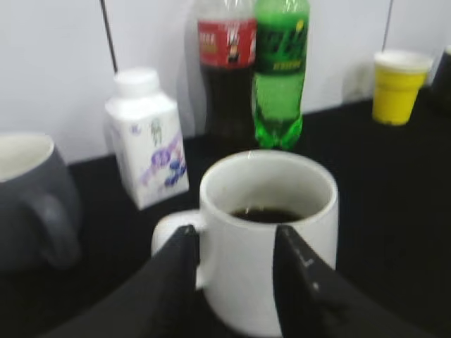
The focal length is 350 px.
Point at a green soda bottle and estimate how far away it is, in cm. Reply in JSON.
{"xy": [282, 19], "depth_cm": 34.2}
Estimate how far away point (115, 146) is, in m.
0.331
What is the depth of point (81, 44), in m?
0.366
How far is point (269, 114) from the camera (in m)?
0.404
